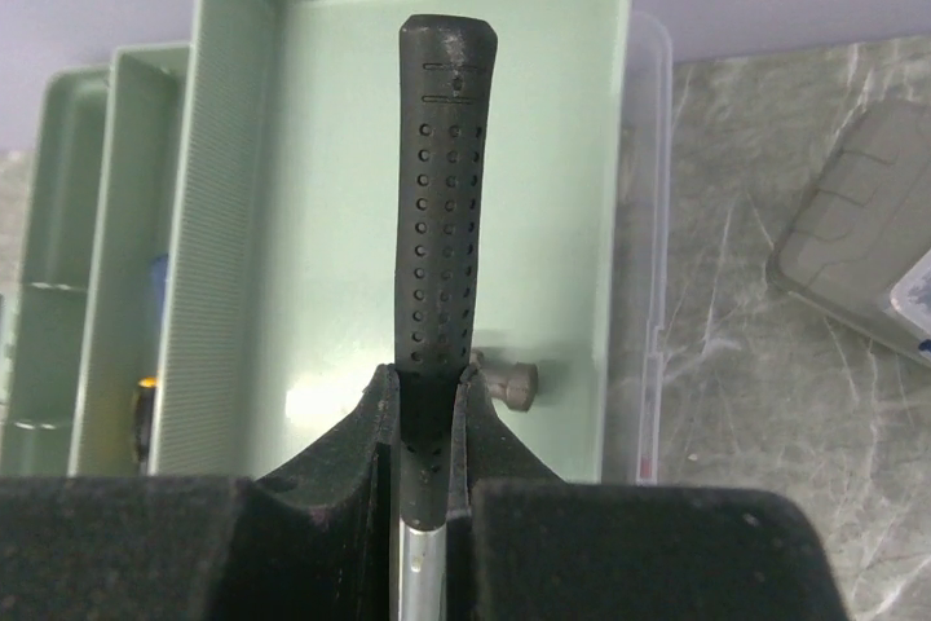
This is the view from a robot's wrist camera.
Query: Are the gripper and the hammer at pixel [441, 194] aligned to within 2 centimetres? (yes/no)
Result: No.
